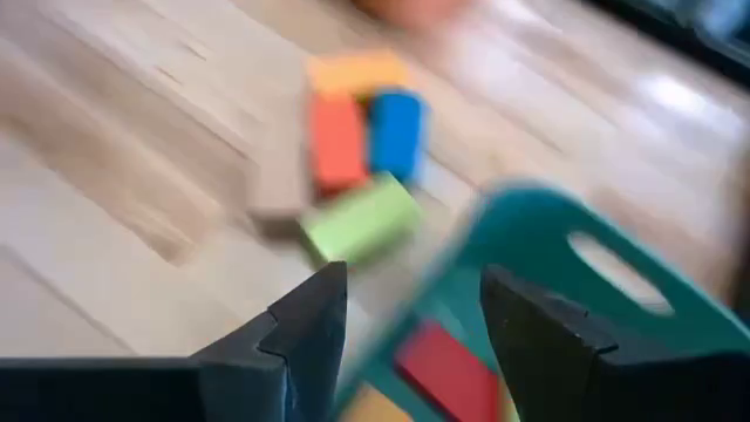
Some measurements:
The axial distance from the jaws to the orange block @ x=336, y=118 is 0.141m.
The Euclidean distance from the gripper fingertips to the red block @ x=441, y=368 is 0.108m.
Along the gripper's pointing direction, the teal plastic tray @ x=527, y=218 lies ahead of the fingertips by 0.076m.
